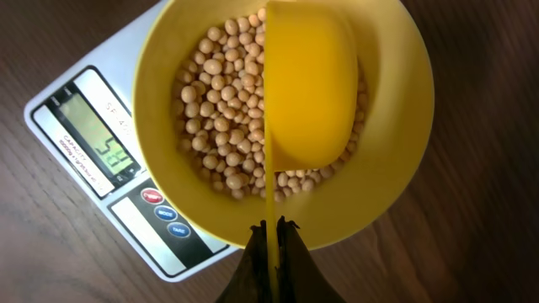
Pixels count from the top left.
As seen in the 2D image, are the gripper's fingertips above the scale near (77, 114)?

No

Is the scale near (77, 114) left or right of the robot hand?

Left

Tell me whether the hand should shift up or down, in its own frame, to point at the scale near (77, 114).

Up

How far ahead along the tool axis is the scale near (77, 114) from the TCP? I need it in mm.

Approx. 86 millimeters

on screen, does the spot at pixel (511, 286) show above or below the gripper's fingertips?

Below

